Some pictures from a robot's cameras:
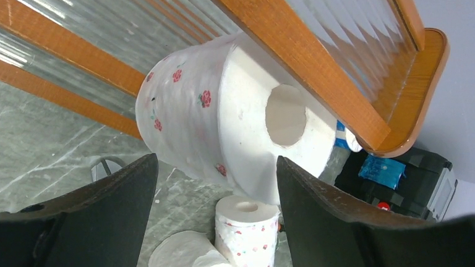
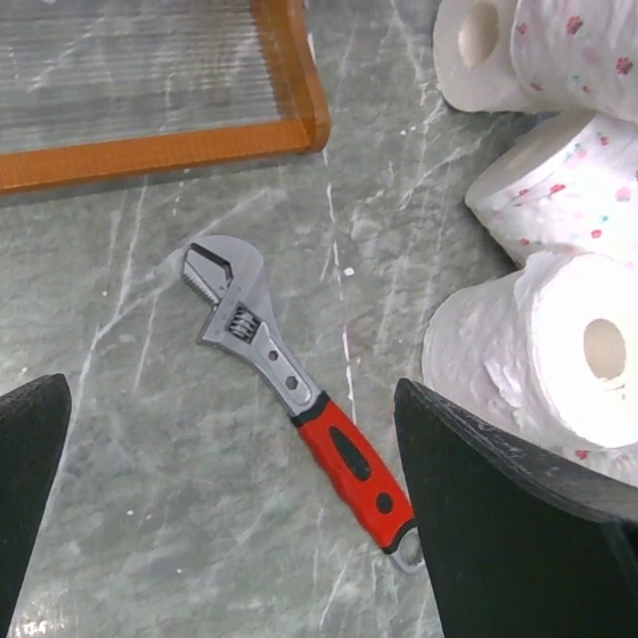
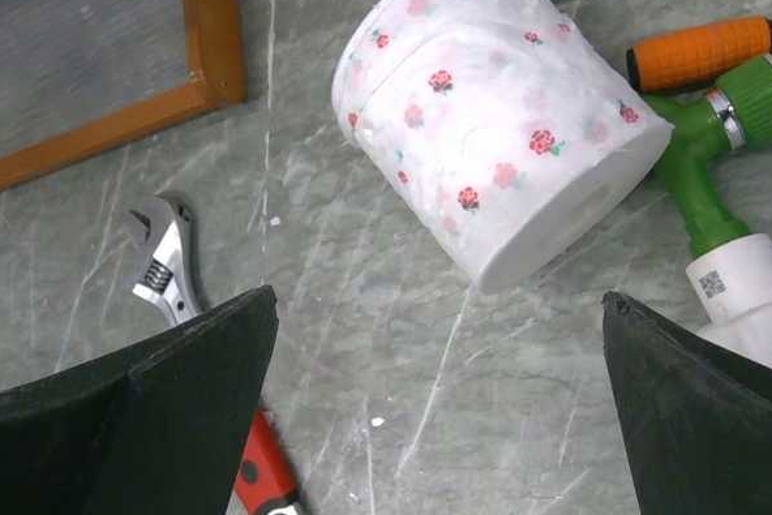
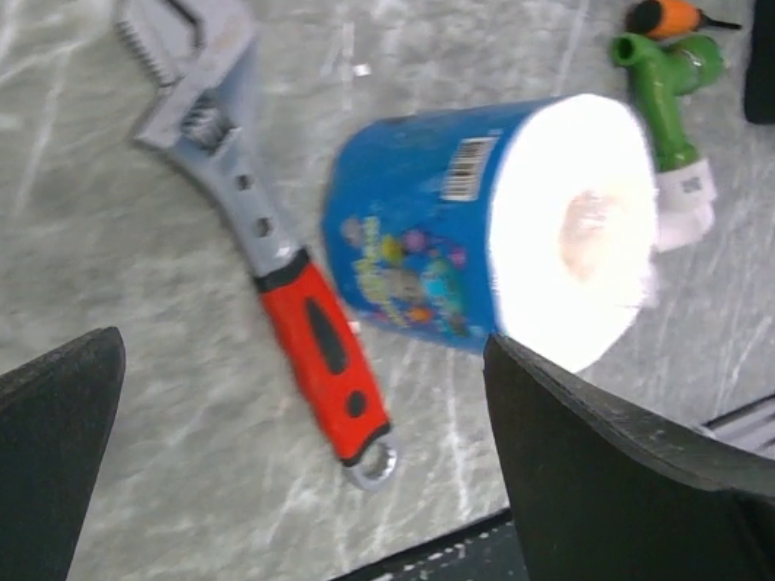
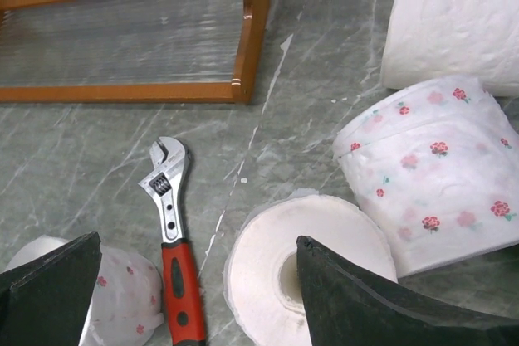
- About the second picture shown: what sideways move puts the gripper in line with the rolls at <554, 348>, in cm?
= right 17.3
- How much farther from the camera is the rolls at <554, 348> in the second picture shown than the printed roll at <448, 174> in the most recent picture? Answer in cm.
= 9.6
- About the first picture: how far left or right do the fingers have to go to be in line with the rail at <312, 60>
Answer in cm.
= right 4.9
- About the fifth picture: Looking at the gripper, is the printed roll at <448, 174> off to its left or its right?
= right
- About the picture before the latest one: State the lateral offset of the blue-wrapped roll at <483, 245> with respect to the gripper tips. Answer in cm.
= right 5.9
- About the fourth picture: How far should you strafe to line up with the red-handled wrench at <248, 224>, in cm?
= left 2.7
